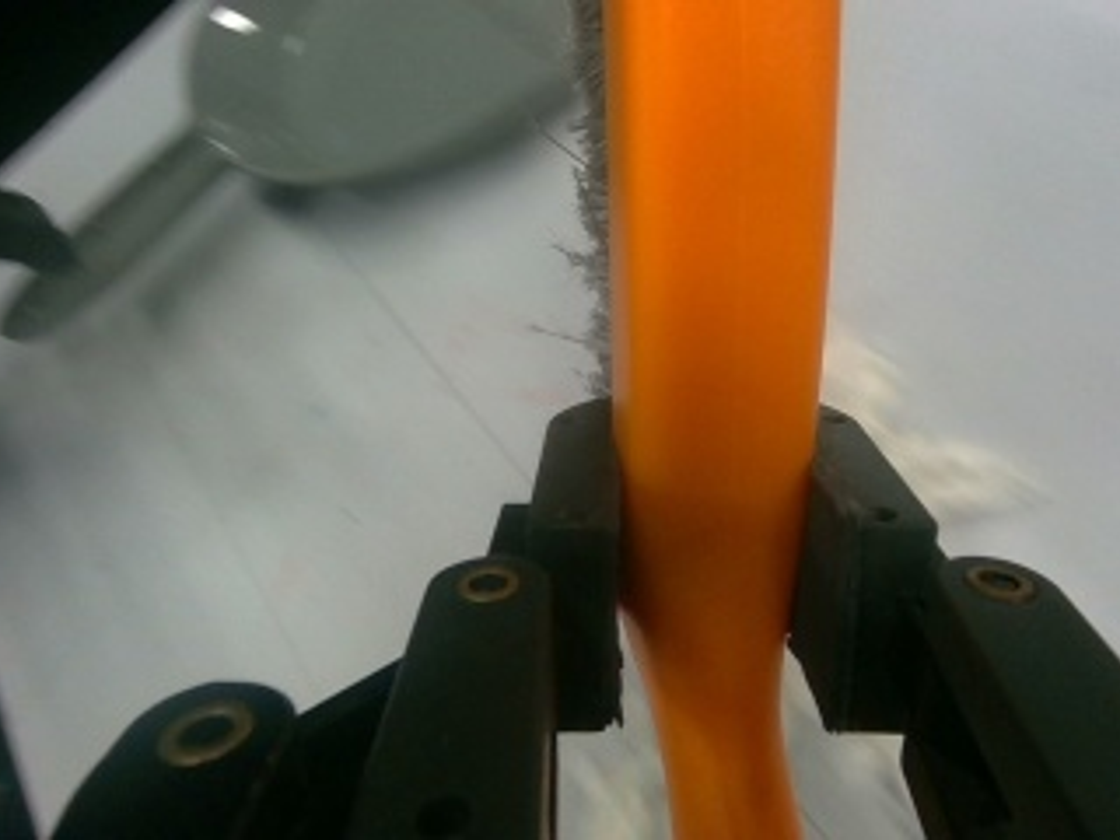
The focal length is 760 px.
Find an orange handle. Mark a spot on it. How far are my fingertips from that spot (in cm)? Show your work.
Where the fingertips would meet: pixel (689, 463), depth ≈ 11.2 cm
Orange handle: pixel (719, 64), depth ≈ 7.2 cm
Forward = object depth - fingertip depth = 7.2 - 11.2 = -4.0 cm
Right of the fingertips ≈ 0.0 cm
Down from the fingertips ≈ -4.0 cm
Straight-line distance = √(forward² + right² + down²) = √((-4.0)² + 0.0² + (-4.0)²) = 5.7 cm
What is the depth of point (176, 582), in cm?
26.1
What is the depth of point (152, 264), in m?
0.312
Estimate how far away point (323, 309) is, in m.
0.276
